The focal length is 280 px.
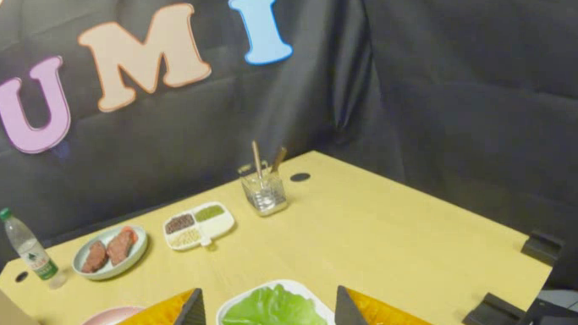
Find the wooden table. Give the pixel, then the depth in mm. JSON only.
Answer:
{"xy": [404, 241], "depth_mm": 410}

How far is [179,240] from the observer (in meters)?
0.528

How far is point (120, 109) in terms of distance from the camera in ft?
2.364

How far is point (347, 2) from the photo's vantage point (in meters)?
0.870

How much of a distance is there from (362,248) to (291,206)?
0.752ft

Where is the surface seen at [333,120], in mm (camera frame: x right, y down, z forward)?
(159, -171, 964)

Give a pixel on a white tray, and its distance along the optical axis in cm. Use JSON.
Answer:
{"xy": [300, 290], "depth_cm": 35.1}

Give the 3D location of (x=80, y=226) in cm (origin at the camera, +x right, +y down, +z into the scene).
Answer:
(-70.6, 23.4, 72.5)

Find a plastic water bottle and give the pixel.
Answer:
(30, 253)

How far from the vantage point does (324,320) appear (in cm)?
29.0

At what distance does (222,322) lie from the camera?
0.312 meters

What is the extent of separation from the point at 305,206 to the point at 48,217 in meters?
0.856

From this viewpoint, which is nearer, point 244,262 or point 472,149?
point 244,262

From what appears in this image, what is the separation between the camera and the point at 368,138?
1014 millimetres

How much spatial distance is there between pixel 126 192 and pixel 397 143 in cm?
97.0

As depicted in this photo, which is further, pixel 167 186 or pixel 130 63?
pixel 167 186

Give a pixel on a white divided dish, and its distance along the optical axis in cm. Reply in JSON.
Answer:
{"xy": [198, 224], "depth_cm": 57.9}

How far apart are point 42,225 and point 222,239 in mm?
724

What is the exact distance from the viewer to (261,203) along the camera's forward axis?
59.0 centimetres

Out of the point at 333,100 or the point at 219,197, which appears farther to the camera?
the point at 333,100

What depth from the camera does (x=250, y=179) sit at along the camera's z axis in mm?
602

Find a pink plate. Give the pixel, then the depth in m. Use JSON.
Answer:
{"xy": [103, 321], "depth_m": 0.288}
